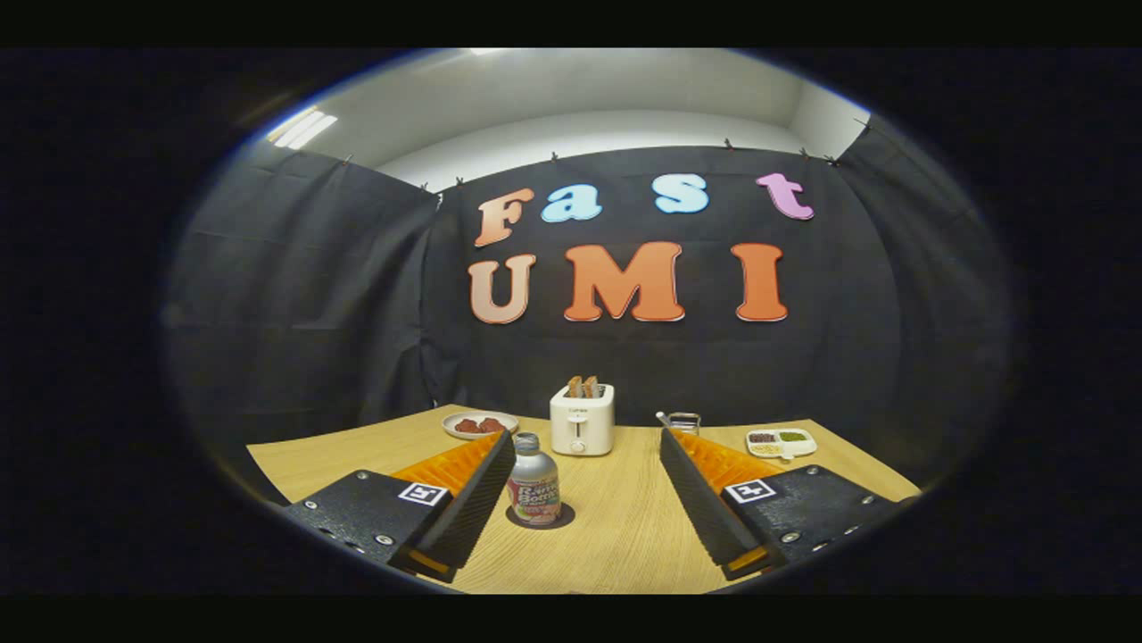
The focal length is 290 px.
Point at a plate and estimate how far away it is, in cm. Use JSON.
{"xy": [474, 416], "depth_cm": 87.6}
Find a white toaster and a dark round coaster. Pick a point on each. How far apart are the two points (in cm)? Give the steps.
White toaster: at (581, 413), depth: about 60.2 cm
Dark round coaster: at (565, 519), depth: about 36.4 cm
Offset across the image: about 13.5 cm
Depth offset = 60.2 - 36.4 = 23.8 cm
Distance = sqrt(offset across the image^2 + depth offset^2) = sqrt(13.5^2 + 23.8^2) = 27.4 cm
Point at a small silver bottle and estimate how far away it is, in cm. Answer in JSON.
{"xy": [533, 480], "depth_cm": 30.9}
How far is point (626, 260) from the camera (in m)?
0.895
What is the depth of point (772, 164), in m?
0.724
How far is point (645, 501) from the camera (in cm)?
41.3
